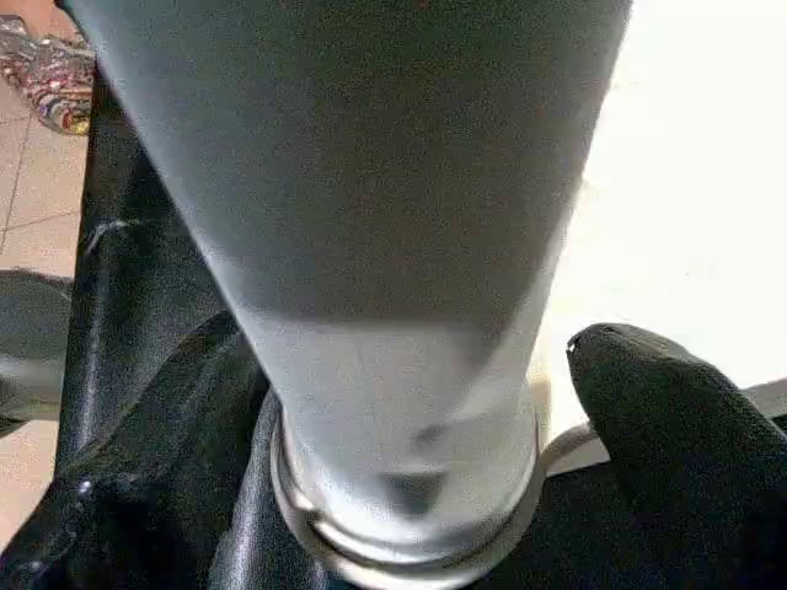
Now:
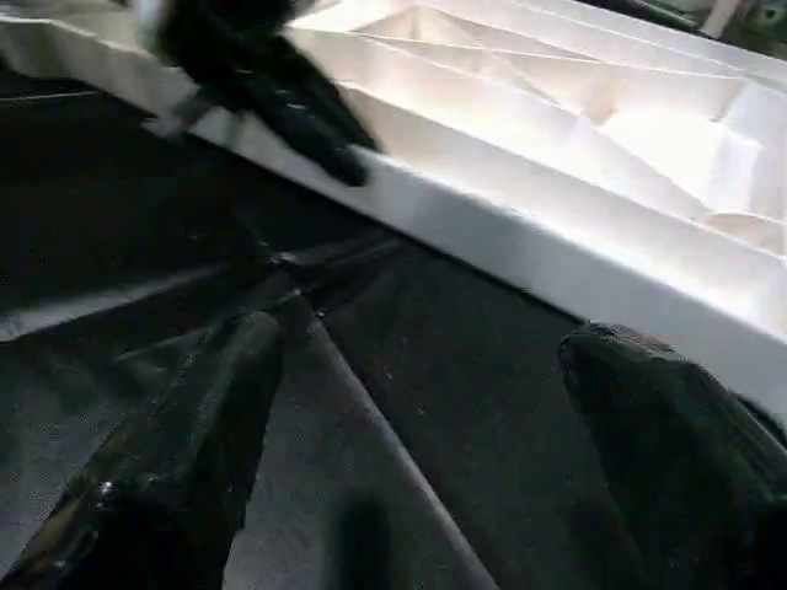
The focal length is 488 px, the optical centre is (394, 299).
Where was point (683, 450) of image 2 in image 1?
on the gripper
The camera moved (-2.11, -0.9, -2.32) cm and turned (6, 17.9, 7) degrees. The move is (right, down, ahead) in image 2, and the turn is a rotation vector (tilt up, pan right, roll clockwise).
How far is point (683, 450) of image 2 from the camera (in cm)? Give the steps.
Match in image 1: it moves with the camera, so can't triangulate
Depth: about 6.8 cm
